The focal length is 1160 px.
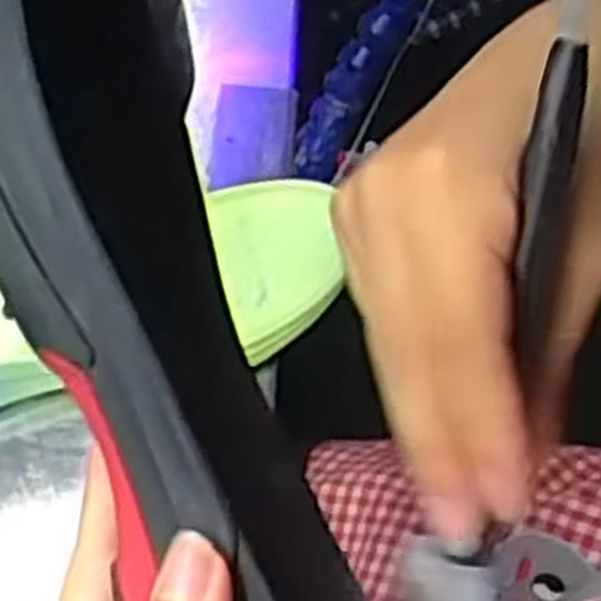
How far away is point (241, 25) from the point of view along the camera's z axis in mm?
768

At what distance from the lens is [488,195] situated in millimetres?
256

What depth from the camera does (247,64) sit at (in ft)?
2.46

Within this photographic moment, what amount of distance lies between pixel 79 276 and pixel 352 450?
42.5 cm

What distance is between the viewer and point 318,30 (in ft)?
4.25

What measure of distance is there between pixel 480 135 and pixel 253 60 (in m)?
0.51

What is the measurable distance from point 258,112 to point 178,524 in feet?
1.63

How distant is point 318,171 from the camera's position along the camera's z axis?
0.66 m

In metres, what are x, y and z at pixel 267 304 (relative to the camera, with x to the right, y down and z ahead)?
(-0.018, 0.003, 0.655)

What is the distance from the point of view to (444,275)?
0.836 feet

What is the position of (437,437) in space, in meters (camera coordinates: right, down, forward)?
(0.031, 0.031, 0.264)

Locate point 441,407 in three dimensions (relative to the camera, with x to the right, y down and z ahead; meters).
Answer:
(0.032, 0.024, 0.261)

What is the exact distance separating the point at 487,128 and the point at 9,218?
0.11 m

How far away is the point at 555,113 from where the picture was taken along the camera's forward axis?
25.5 cm

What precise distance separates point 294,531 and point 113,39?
154mm

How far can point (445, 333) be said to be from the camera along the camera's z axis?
0.26 metres

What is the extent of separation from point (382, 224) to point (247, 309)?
0.39 m

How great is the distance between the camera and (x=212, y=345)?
0.34 meters
